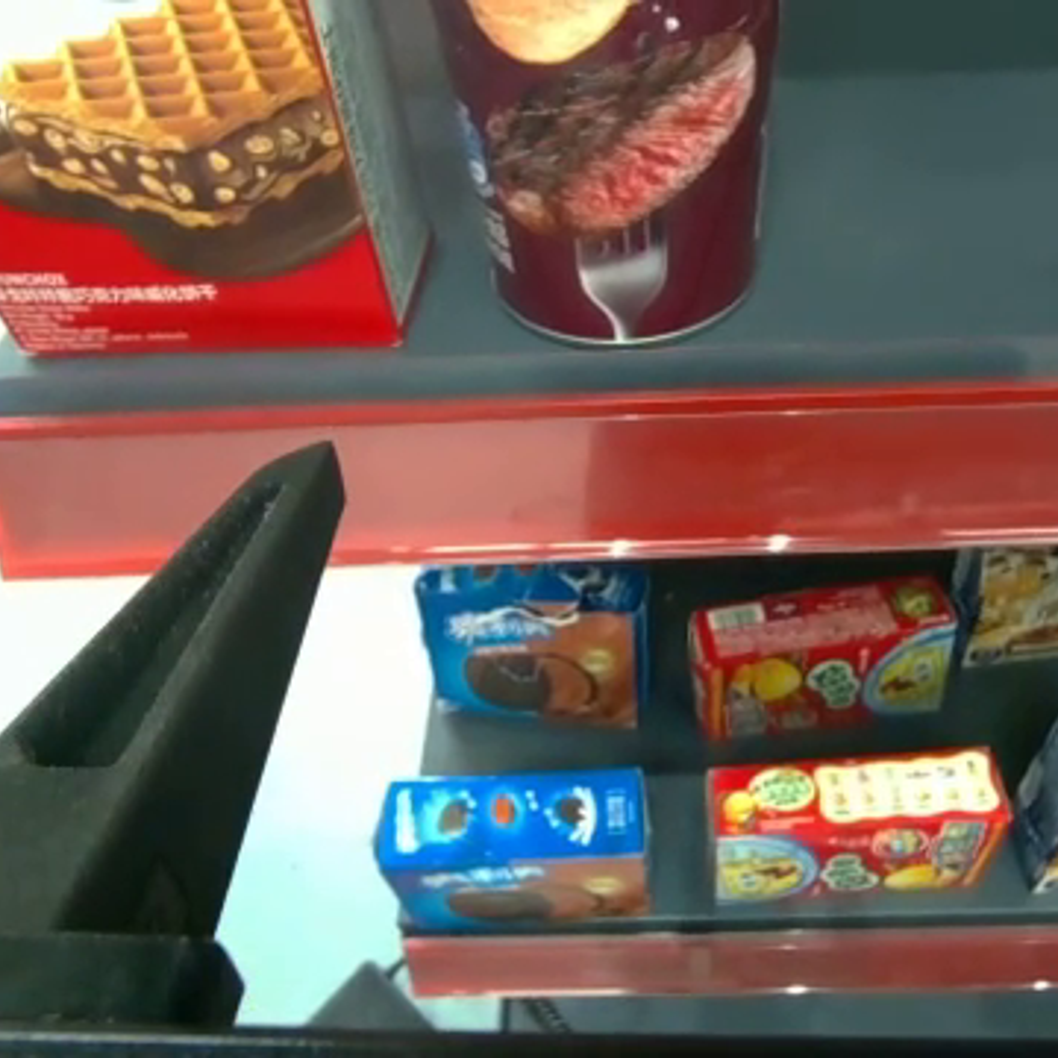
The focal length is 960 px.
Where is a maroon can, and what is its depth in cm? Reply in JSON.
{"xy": [609, 86], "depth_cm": 17.9}
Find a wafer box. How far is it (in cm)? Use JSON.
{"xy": [145, 145], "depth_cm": 18.7}
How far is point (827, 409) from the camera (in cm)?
21.8
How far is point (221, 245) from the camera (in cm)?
20.3
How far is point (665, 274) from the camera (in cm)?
21.0
